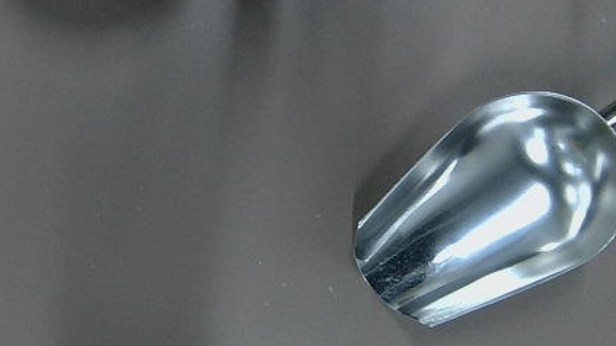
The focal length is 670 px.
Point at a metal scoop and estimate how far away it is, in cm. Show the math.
Location: (522, 194)
Opposite edges: (498, 99), (570, 267)
Apparent span = √((570 − 498)² + (267 − 99)²) = 183 px
True span ≈ 9.6 cm
Depth = focal length × true span ÷ apparent span = 670 × 9.6 ÷ 183 = 35.1 cm
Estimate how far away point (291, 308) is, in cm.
38.8
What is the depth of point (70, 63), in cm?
40.4
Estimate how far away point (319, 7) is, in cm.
40.0
